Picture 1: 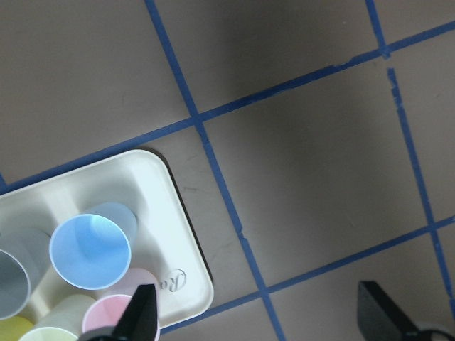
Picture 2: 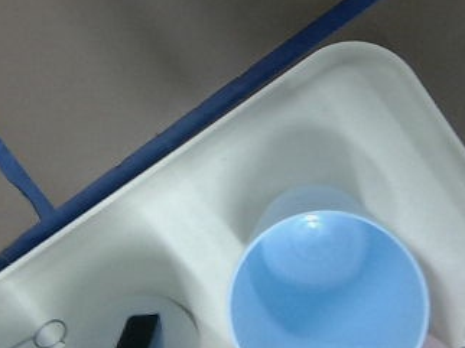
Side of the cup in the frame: right.
